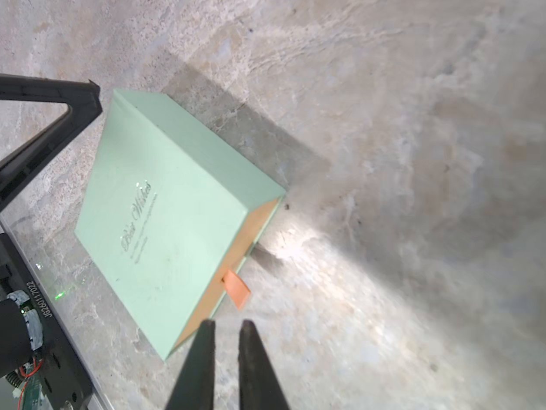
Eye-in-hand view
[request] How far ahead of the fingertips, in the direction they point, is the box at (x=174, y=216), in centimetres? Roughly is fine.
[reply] 4
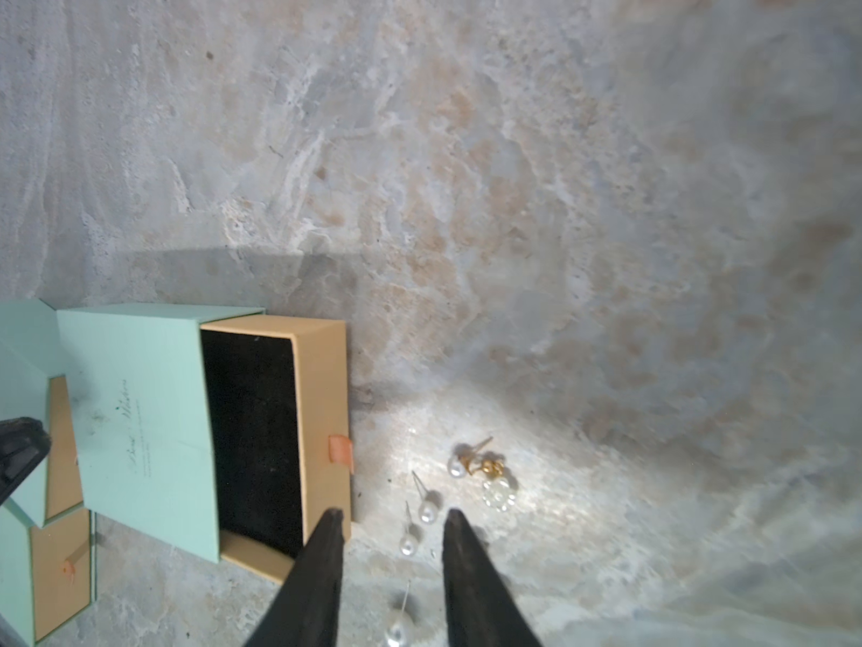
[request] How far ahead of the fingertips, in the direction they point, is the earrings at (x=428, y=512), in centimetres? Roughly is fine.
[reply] 3
